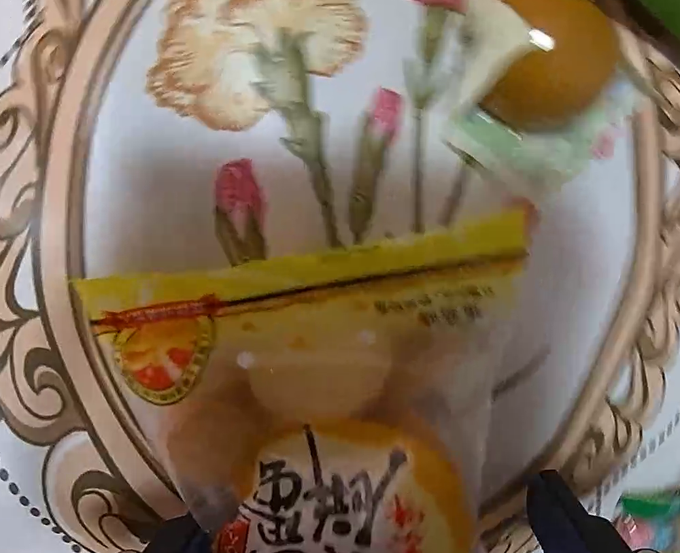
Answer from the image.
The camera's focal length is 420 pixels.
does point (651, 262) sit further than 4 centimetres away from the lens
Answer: Yes.
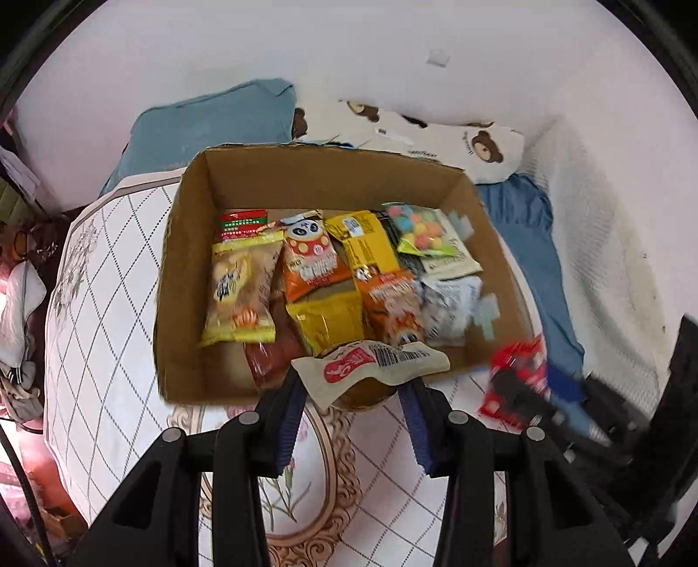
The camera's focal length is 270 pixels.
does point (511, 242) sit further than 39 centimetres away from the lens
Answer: Yes.
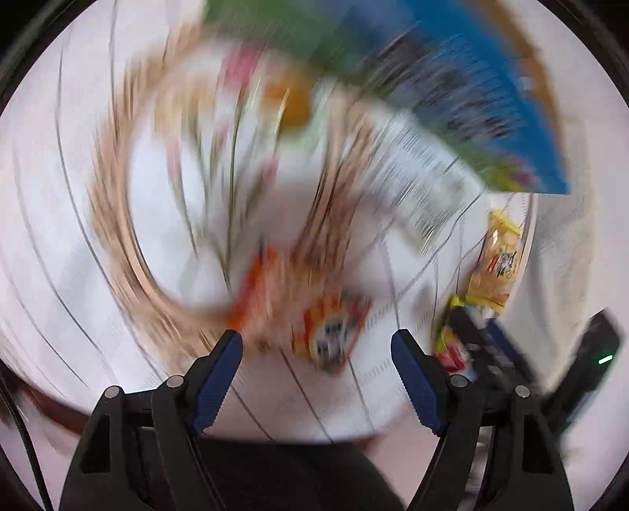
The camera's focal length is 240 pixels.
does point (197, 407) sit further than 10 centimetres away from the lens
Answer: No.
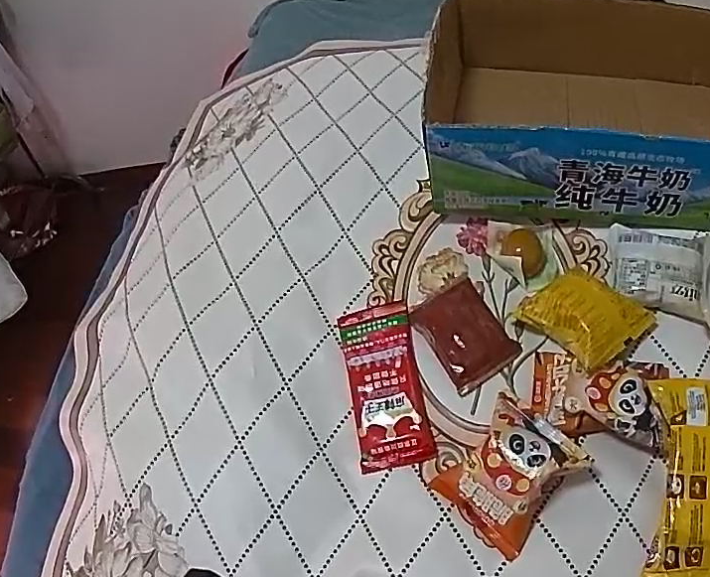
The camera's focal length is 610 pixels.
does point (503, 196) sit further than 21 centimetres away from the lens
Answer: Yes.
